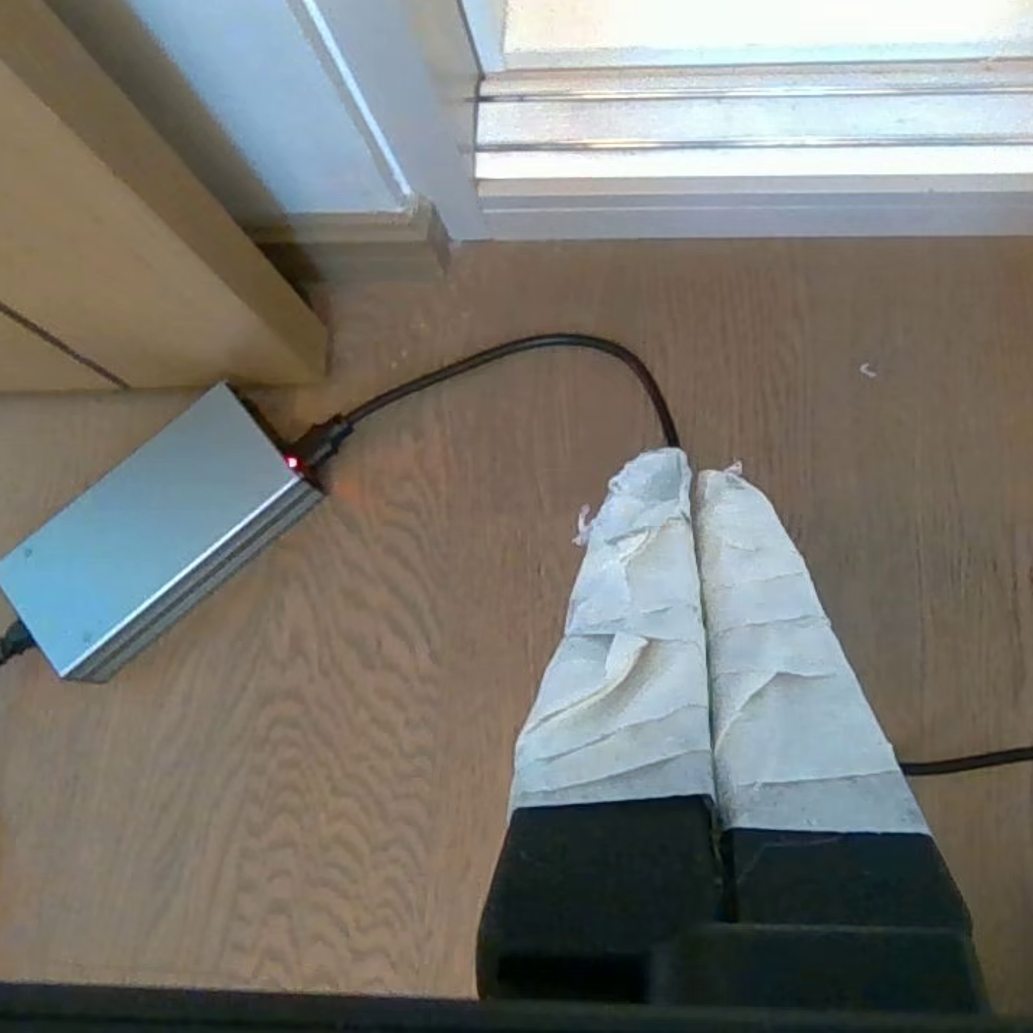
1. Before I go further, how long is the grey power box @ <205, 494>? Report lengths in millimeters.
Around 218 millimeters.
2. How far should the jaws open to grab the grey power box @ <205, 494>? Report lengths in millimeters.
Around 113 millimeters.
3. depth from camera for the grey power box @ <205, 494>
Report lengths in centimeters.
Around 68 centimeters.
